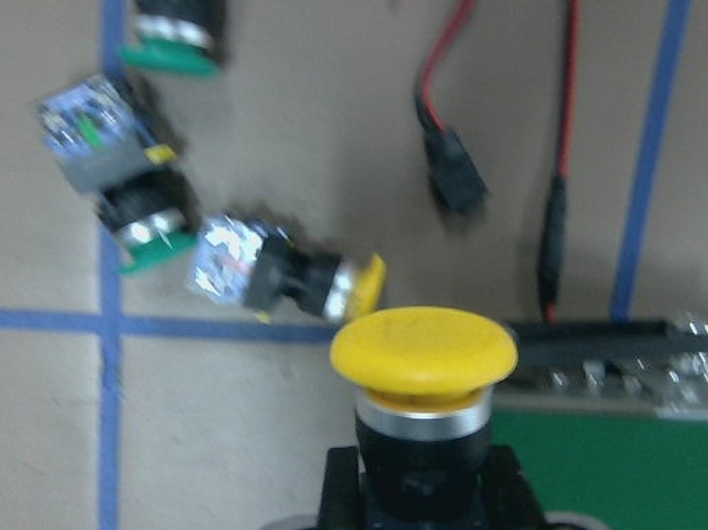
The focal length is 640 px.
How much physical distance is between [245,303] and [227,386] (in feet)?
0.198

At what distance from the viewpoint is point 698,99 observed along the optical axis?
287mm

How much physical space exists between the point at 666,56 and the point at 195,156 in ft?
0.699

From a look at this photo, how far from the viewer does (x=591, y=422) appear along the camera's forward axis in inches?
9.56

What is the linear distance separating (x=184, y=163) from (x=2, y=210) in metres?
0.083

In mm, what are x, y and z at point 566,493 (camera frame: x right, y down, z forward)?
(83, 89, 251)

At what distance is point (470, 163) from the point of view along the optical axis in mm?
277

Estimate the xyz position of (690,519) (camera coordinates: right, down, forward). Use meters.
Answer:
(0.135, 0.103, 0.258)

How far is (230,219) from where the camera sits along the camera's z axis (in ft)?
0.875

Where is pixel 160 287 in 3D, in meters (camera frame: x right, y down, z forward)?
(-0.088, 0.010, 0.297)

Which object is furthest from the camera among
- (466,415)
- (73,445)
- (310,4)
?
(73,445)

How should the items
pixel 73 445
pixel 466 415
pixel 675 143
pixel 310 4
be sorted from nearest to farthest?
1. pixel 466 415
2. pixel 310 4
3. pixel 675 143
4. pixel 73 445

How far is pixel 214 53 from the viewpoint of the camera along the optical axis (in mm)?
273

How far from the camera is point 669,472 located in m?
0.252

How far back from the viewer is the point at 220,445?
0.316 metres

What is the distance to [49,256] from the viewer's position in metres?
0.291

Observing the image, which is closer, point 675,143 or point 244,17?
point 244,17

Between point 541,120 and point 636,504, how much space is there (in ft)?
0.541

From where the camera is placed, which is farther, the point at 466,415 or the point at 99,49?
the point at 99,49

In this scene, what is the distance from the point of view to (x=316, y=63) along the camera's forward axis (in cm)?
27.5

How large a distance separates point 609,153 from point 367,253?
119 mm

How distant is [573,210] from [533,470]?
0.119 metres

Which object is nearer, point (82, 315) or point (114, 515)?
point (82, 315)
